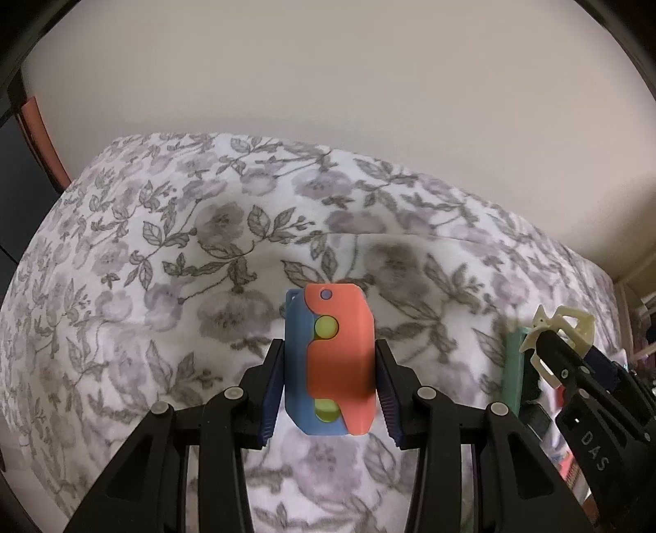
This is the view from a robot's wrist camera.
**Question:** Is pixel (440, 85) at less than 10 cm from the camera?
**Answer:** Nope

**Question:** Could you estimate how far pixel (203, 169) is from the camera, in centimeters? Reply in plain English.
**Answer:** I'd say 32.1 cm.

**Question:** From where this photo was taken, how far away is pixel (209, 246), in centimeters? Reply in plain English.
**Answer:** Roughly 25.8 cm from the viewpoint.

**Question:** Find the distance between pixel (422, 173) and the camera. Answer in centimeters. Reply in plain English.
**Answer:** 33.9 cm, roughly.

